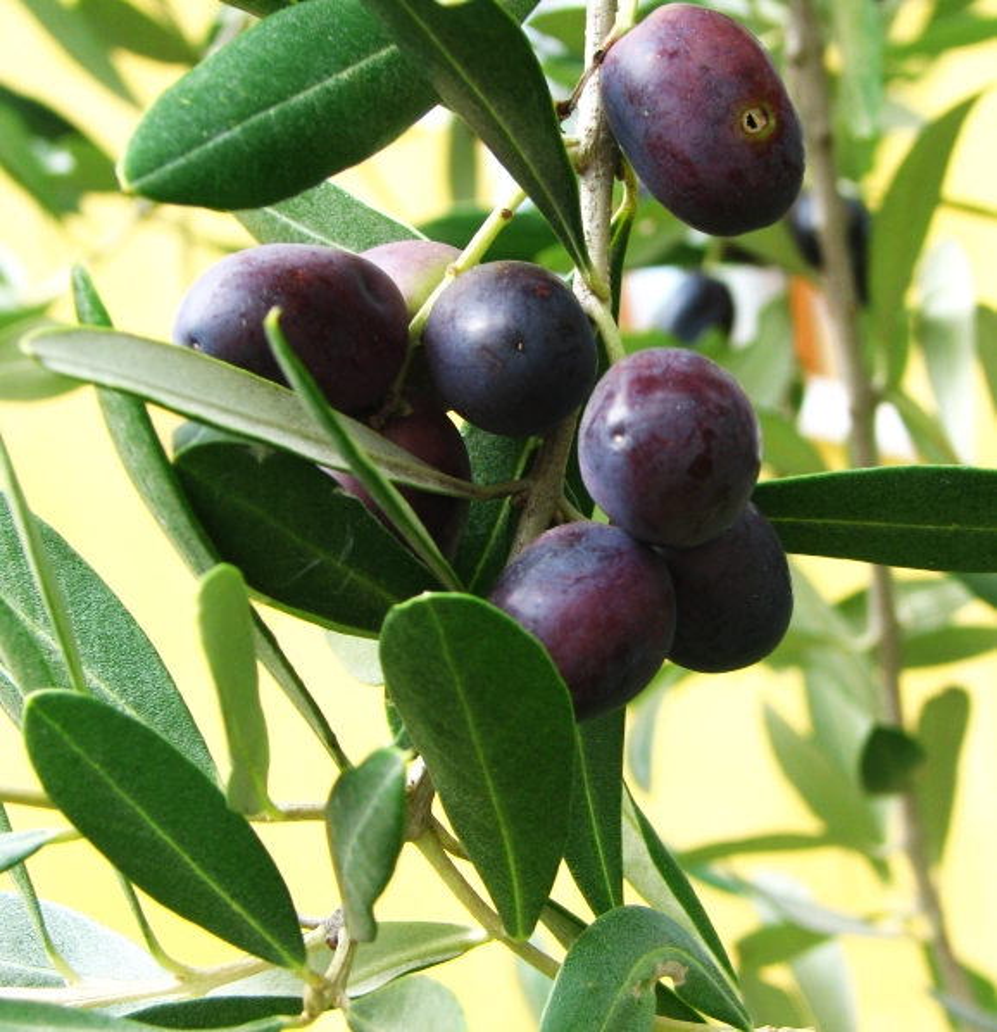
the reddish purple olive @ (704, 119) span across ... 17 mm
the ripe purple olive @ (311, 318) length ... 22 mm
the ripe purple olive @ (311, 318) width, estimated ... 13 mm
